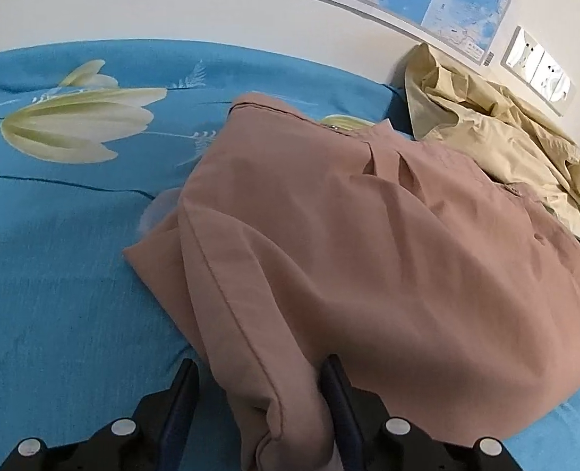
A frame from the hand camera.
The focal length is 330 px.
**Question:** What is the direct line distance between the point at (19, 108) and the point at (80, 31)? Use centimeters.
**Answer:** It comes to 13.7 centimeters.

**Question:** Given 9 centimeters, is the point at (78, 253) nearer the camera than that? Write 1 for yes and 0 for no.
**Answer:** 0

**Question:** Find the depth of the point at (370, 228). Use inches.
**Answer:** Approximately 5.9 inches.

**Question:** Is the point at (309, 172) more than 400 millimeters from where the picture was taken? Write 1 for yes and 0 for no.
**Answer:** 0

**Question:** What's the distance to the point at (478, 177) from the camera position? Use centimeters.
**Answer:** I'd estimate 25.5 centimeters.

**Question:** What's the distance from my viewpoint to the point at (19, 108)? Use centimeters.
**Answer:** The point at (19, 108) sits about 22.9 centimeters away.

